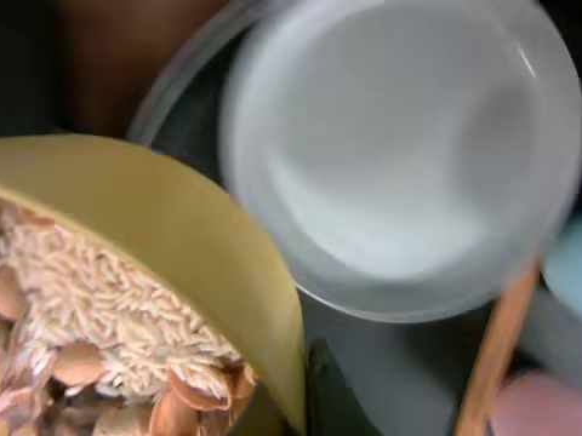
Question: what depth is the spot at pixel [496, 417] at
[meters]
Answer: I'd say 0.241 m.

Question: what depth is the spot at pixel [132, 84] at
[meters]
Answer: I'd say 0.202 m.

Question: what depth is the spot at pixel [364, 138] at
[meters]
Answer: I'd say 0.205 m.

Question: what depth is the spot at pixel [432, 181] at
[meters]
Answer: I'd say 0.210 m.

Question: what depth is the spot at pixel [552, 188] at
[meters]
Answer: I'd say 0.206 m.

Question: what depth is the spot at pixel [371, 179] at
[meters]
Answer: I'd say 0.210 m.

